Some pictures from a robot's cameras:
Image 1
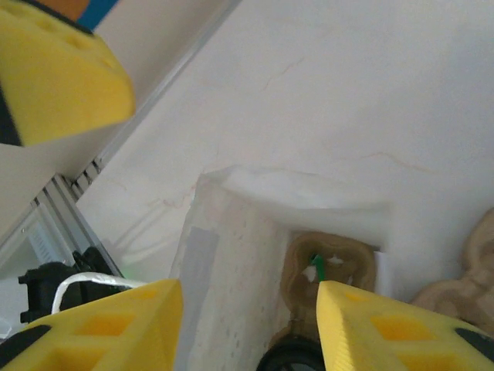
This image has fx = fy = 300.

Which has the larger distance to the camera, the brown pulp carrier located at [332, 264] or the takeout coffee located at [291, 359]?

The brown pulp carrier.

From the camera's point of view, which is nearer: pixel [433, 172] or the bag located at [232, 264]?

The bag located at [232, 264].

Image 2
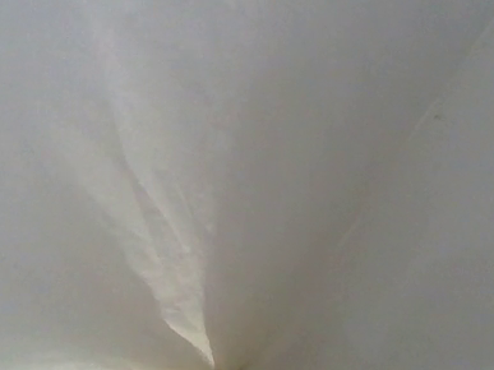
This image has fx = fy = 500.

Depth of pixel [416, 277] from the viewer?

176 mm.

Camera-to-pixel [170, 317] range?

159 mm.

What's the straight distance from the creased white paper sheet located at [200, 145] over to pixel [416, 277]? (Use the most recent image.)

87 mm.

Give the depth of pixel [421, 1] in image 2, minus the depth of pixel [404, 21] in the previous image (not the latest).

-293 mm.

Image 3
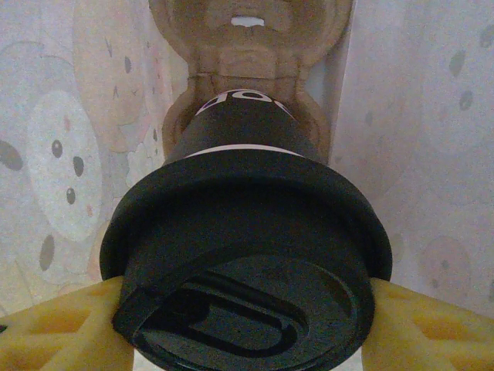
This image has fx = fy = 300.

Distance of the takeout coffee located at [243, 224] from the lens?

67 mm.

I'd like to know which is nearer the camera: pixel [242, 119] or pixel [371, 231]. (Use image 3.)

Pixel [371, 231].

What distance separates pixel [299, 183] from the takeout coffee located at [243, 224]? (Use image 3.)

17 mm.

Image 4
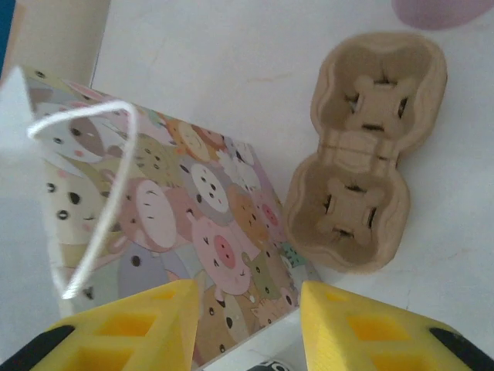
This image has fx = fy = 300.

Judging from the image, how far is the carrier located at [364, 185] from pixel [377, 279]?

101 mm.

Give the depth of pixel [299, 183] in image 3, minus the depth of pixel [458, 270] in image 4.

-204 mm.

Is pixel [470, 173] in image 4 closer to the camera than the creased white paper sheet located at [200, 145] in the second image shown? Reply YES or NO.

NO.

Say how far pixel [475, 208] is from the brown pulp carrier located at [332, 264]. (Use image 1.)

180 mm.

